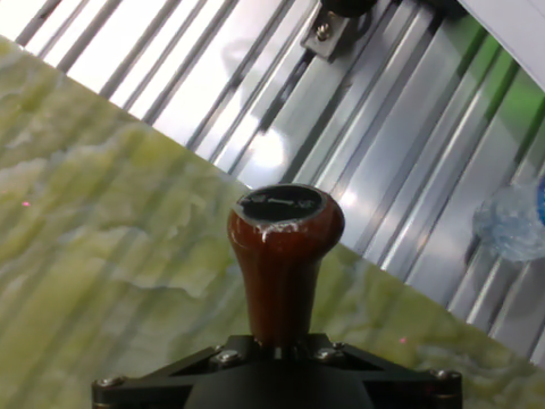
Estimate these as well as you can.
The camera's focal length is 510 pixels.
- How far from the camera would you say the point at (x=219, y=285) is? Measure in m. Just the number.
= 0.392
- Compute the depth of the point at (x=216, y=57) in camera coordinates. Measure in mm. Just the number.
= 428
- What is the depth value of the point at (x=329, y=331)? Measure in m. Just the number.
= 0.392
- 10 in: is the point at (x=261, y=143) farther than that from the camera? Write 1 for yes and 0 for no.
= 1
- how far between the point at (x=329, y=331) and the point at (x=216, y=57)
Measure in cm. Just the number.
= 24.0
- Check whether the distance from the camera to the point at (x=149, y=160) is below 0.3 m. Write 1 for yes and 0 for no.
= 0
